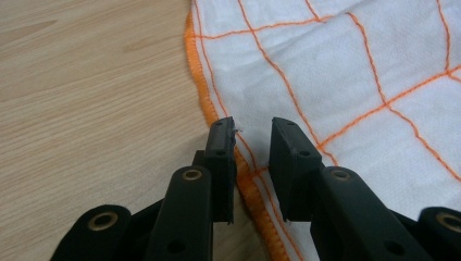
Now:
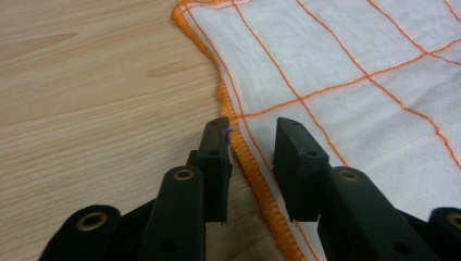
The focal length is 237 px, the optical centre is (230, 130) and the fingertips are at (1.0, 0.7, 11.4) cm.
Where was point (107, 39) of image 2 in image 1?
[84, 23]
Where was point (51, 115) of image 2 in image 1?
[38, 91]
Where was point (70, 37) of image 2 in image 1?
[50, 24]
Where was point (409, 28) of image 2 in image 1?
out of view
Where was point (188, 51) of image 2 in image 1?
[160, 27]
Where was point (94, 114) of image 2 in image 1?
[77, 87]
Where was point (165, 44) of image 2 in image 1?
[139, 22]
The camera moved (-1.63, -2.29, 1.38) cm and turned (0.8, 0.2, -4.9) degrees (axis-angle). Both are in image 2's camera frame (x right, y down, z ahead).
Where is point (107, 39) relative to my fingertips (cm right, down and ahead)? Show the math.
Match in image 1: (84, 23)
Lens distortion: small
Without the rotation = (84, 23) rotated by (-0.8, -0.2, 4.9) degrees = (93, 15)
Shift in y = 15 − 39 = -24 px
Pixels from centre = 15 − 130 = -115 px
Depth = (focal length × move down − pixels from centre × move ahead) ÷ shift = (237 × (-2.29) − (-115) × 1.38) ÷ (-24) = (-542.73 − (-158.7)) ÷ (-24) = -384.03 ÷ (-24) = 16.0 cm
Right of the camera = (x − centre x) × depth ÷ focal length = (107 − 230) × 16.0 ÷ 237 = -8.3 cm
Down from the camera = (y − centre y) × depth ÷ focal length = (39 − 130) × 16.0 ÷ 237 = -6.1 cm
From the fingertips = (right, down, depth) − fingertips = (-8.3, -6.1, 16.0) − (1.0, 0.7, 11.4) = (-9.3, -6.8, 4.6) cm
If I closed now, would that point be between the fingertips? no
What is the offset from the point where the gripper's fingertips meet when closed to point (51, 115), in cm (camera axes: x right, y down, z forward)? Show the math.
Match in image 1: (38, 91)
Lens distortion: small
Without the rotation = (38, 91) rotated by (-0.8, -0.2, 4.9) degrees = (41, 78)
Shift in y = 78 − 115 = -37 px
Pixels from centre = 78 − 130 = -52 px
Depth = (focal length × move down − pixels from centre × move ahead) ÷ shift = (237 × (-2.29) − (-52) × 1.38) ÷ (-37) = (-542.73 − (-71.76)) ÷ (-37) = -470.97 ÷ (-37) = 12.7 cm
Right of the camera = (x − centre x) × depth ÷ focal length = (51 − 230) × 12.7 ÷ 237 = -9.6 cm
Down from the camera = (y − centre y) × depth ÷ focal length = (115 − 130) × 12.7 ÷ 237 = -0.8 cm
From the fingertips = (right, down, depth) − fingertips = (-9.6, -0.8, 12.7) − (1.0, 0.7, 11.4) = (-10.6, -1.5, 1.3) cm
If I closed now, would that point be between the fingertips? no
